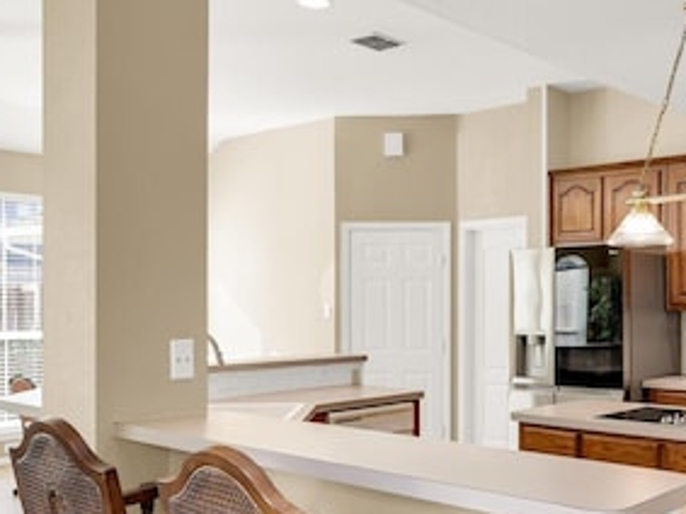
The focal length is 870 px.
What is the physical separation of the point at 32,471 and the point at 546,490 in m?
1.15

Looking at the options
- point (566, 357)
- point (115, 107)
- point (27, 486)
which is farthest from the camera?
point (566, 357)

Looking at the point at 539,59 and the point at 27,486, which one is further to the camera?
the point at 539,59

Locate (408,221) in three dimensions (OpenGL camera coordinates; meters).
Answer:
(0.54, 0.28, -7.05)

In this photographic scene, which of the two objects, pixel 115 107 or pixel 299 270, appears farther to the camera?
pixel 299 270

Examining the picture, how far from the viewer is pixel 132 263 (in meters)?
2.54

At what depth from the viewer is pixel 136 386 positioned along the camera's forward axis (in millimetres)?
2538

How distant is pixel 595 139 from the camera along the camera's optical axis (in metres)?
6.19

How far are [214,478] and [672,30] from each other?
3.45m

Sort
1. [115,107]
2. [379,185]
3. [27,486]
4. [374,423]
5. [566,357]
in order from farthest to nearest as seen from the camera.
[379,185] → [566,357] → [374,423] → [115,107] → [27,486]

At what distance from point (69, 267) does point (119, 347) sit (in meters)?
0.27

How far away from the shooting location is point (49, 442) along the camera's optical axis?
1950mm

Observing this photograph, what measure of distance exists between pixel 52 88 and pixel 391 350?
4624mm

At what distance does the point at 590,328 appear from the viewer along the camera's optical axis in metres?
5.34

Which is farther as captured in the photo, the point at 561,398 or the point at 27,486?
the point at 561,398

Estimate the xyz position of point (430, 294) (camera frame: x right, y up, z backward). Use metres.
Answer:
(0.70, -0.30, -6.95)

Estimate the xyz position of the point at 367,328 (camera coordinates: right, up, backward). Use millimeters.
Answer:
(211, -574, -7035)

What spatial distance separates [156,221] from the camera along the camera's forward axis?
2.60 metres

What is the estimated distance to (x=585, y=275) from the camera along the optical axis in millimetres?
5402

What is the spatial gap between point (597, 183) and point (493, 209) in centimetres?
105

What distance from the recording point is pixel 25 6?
476cm

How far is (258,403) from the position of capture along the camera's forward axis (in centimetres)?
415

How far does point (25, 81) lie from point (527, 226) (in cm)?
352
